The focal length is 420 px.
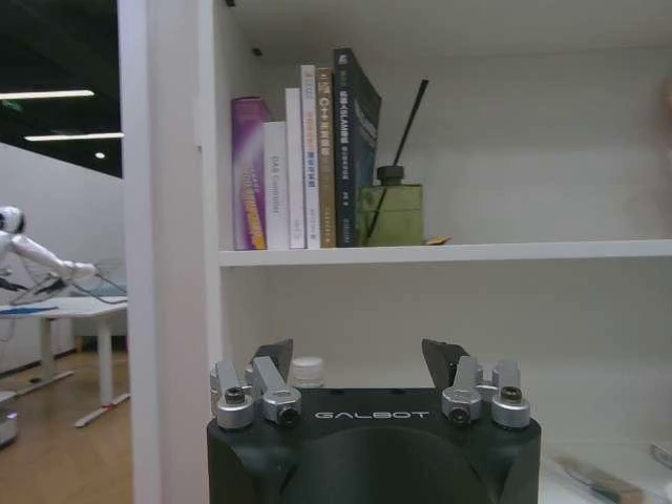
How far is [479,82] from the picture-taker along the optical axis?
696 mm

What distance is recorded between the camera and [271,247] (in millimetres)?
544

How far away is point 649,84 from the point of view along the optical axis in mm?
678

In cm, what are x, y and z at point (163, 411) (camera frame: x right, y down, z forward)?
(-32.1, 28.2, 75.5)

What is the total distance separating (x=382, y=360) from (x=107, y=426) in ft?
8.364

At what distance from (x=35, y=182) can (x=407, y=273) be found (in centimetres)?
441.6

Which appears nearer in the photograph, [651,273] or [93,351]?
[651,273]

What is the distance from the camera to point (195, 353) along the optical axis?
749 millimetres

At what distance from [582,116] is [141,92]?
0.767 meters

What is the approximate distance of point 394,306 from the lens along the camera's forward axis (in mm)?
717

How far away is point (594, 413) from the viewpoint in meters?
0.696

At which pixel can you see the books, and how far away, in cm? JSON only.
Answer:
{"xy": [309, 158], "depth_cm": 53.3}

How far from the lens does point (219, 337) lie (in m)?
0.491

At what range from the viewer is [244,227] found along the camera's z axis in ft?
1.803

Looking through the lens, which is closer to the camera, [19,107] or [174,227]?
[174,227]

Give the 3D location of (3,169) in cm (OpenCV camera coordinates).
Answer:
(-291.3, -77.1, 356.7)

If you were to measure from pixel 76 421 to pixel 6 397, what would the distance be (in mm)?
429

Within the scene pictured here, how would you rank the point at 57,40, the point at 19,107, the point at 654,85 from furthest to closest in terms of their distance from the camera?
the point at 19,107
the point at 57,40
the point at 654,85
